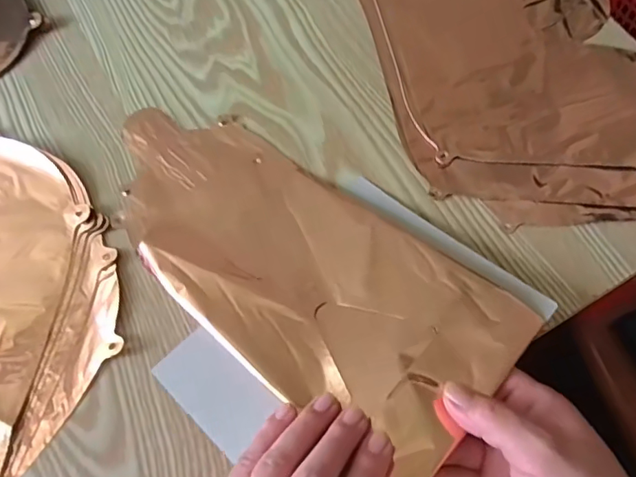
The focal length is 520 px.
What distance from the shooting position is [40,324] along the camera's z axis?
0.34 metres

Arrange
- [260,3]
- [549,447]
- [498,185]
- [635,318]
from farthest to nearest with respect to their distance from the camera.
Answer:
[635,318] → [260,3] → [498,185] → [549,447]

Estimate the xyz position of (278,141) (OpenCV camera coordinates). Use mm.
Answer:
(-29, -74, 399)

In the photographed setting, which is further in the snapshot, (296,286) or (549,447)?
(296,286)

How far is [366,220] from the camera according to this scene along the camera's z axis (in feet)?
1.15

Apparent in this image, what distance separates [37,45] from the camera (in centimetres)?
44.8

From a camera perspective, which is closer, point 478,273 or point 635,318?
point 478,273

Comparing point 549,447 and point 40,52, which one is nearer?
point 549,447

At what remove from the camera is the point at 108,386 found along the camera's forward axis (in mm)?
329

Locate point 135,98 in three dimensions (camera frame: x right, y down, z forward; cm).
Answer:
(-14.4, -11.1, 42.1)

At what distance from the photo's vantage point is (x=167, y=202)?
380mm

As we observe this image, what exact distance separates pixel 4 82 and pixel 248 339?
1.005 ft

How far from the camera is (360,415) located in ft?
0.91

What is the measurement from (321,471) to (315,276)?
0.411ft

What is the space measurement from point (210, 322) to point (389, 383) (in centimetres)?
11.5

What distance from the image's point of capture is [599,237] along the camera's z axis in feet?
1.16

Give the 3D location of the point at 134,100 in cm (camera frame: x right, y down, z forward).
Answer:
(-14.4, -10.9, 42.0)

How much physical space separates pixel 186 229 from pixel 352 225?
0.11m

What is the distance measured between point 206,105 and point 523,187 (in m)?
0.25

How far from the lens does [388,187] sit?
376mm

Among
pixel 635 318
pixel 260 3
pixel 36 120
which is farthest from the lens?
pixel 635 318

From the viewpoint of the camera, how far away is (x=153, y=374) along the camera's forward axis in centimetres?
32.7

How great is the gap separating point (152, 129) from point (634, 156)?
1.211 ft
